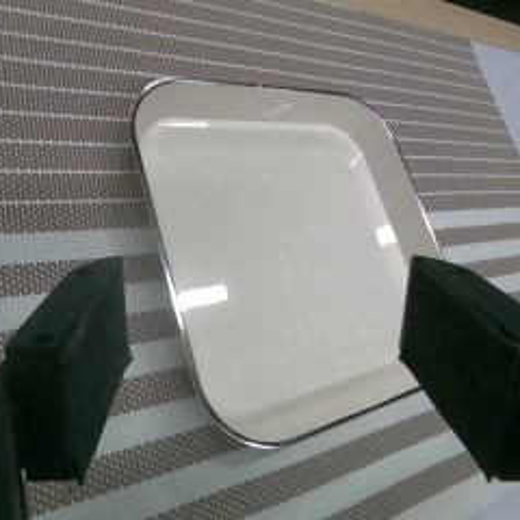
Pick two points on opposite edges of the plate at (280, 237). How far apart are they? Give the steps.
Physical size ≈ 15.5 cm
Edges: (260, 87), (340, 420)
Size in pixels = √((340 - 260)² + (420 - 87)²) = 342 px
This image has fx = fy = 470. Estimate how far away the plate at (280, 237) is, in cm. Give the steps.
Depth = focal length · physical size / size in pixels = 470 · 15.5 / 342 = 21.3 cm
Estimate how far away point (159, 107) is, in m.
0.203
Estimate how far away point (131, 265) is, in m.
0.180
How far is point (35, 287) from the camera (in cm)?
16.1
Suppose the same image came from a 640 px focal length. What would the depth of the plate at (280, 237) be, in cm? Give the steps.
Depth = focal length · physical size / size in pixels = 640 · 15.5 / 342 = 29.0 cm
